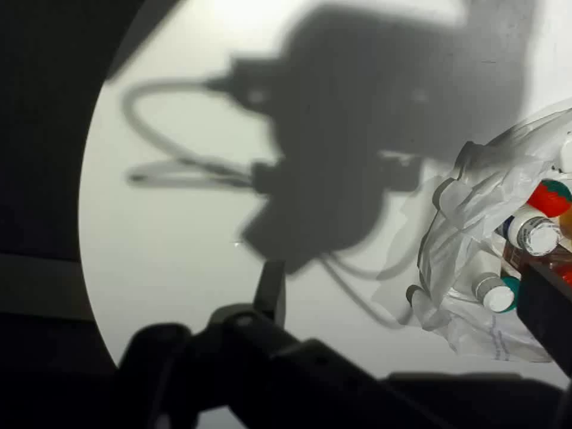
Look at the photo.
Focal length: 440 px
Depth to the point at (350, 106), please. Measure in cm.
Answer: Somewhere near 45.3 cm.
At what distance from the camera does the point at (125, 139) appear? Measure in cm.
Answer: The camera is 46.3 cm from the point at (125, 139).
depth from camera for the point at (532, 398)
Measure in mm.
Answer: I'd estimate 86 mm.
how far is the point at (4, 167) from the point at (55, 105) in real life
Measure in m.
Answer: It's about 0.272 m.
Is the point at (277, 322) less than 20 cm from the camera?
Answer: yes
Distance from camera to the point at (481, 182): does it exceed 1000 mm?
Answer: no
